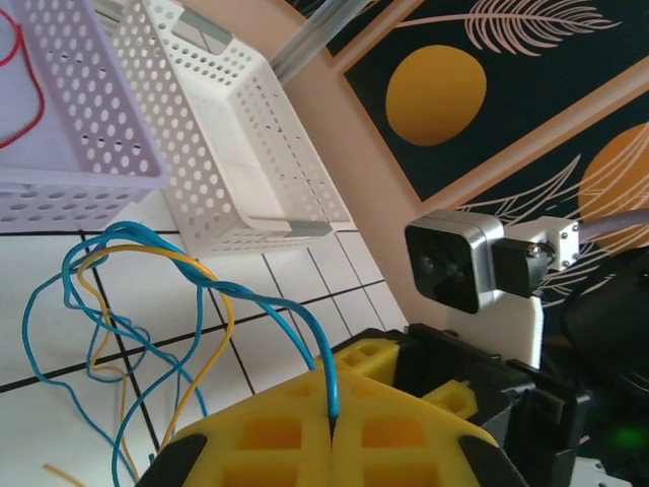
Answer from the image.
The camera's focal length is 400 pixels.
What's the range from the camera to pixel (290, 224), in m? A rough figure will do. 0.38 m
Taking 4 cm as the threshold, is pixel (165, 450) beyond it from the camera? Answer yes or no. yes
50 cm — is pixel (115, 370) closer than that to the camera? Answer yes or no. yes
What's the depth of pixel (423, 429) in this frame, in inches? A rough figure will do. 3 in
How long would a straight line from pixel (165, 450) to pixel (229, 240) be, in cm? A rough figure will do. 32 cm
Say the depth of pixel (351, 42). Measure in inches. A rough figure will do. 31 in
